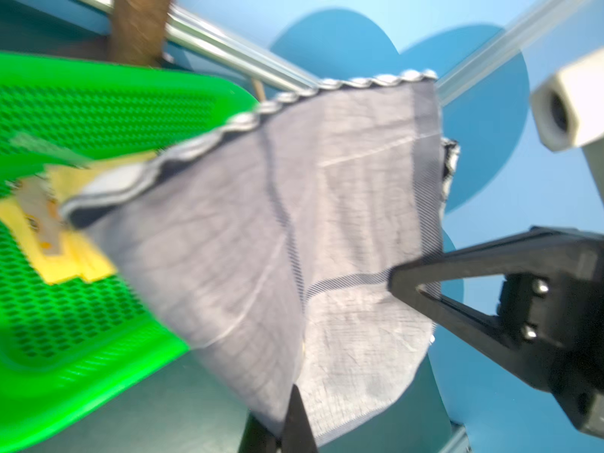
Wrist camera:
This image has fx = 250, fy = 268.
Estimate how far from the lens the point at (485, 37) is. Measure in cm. Maybe 55.6 centimeters.
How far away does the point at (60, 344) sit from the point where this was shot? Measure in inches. Around 8.7 inches.
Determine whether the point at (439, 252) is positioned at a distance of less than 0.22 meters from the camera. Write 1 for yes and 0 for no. 1
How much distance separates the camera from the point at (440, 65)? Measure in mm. Maybe 598 millimeters.
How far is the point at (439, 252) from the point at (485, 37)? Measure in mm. Just about 633 millimeters.
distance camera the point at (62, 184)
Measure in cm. That's 23.8 centimeters.
